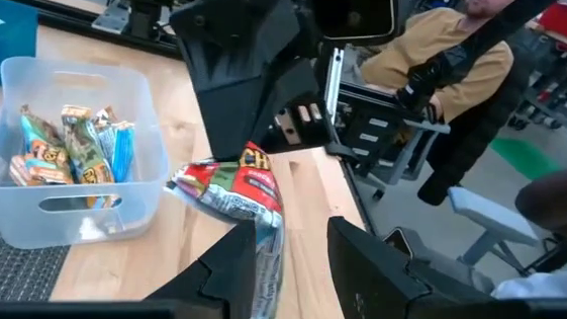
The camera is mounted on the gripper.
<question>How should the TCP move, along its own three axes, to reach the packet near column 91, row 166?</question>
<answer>left 17.4 cm, then down 4.9 cm, then forward 20.1 cm</answer>
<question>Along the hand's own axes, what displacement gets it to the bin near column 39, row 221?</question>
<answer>left 18.2 cm, then down 6.8 cm, then forward 12.7 cm</answer>
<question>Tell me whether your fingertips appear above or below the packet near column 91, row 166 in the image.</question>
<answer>below</answer>
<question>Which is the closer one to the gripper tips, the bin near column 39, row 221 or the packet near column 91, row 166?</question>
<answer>bin</answer>
